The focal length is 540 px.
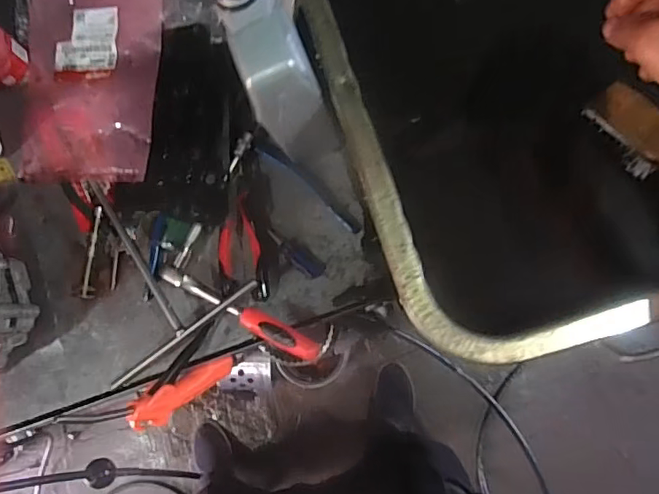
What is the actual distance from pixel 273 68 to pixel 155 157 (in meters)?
0.250

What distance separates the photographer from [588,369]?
4.288ft

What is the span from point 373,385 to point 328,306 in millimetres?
815

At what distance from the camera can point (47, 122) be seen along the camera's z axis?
2.046ft

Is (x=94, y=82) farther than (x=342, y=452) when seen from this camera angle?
No

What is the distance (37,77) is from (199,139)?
0.233 m

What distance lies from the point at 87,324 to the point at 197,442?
33.11 inches

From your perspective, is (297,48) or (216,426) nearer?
(297,48)

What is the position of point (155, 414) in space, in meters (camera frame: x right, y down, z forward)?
(-0.174, 0.167, 0.516)

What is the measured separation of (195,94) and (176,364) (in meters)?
0.300

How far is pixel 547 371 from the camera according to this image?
1311 mm

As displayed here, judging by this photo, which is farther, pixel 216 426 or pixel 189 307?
pixel 216 426

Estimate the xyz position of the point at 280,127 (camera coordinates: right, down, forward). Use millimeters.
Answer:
(-44, -105, 472)

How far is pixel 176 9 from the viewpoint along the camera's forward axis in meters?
0.632

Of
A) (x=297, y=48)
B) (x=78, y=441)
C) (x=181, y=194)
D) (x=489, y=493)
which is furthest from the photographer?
(x=78, y=441)

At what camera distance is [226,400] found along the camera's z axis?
4.395 ft

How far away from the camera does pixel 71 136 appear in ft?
2.018

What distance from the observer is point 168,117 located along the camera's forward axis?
23.63 inches

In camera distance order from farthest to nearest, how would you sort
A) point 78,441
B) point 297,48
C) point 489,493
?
point 78,441 → point 489,493 → point 297,48

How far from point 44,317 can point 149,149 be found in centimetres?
22.9

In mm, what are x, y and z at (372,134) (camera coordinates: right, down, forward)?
(33, -90, 439)

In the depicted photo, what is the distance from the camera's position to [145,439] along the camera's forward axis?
1341mm

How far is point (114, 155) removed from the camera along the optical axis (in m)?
0.602
